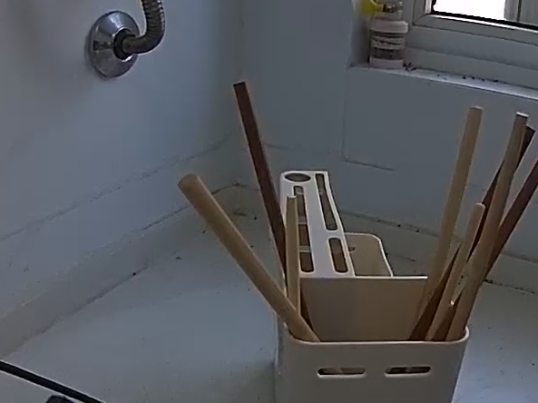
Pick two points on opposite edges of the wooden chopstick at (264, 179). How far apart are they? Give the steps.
Actual size ~ 8.2 cm
Opposite edges: (238, 81), (285, 253)
Size in pixels = sqrt((285 - 238)**2 + (253 - 81)**2) = 178 px
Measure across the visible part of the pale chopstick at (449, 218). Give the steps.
Actual size ~ 9.8 cm
Opposite edges: (428, 302), (478, 107)
Size in pixels = sqrt((478 - 428)**2 + (302 - 107)**2) = 201 px
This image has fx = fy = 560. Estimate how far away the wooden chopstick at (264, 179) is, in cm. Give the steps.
Distance from the camera = focal length * actual size / size in pixels = 560 * 8.2 / 178 = 25.8 cm
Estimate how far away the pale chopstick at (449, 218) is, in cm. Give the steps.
Distance from the camera = focal length * actual size / size in pixels = 560 * 9.8 / 201 = 27.3 cm
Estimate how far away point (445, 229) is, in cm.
26.4
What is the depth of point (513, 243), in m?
0.612
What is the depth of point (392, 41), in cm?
61.4
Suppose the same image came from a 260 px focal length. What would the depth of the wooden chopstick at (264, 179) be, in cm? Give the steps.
Distance from the camera = focal length * actual size / size in pixels = 260 * 8.2 / 178 = 12.0 cm
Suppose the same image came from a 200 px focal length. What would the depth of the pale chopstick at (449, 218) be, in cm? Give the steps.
Distance from the camera = focal length * actual size / size in pixels = 200 * 9.8 / 201 = 9.8 cm
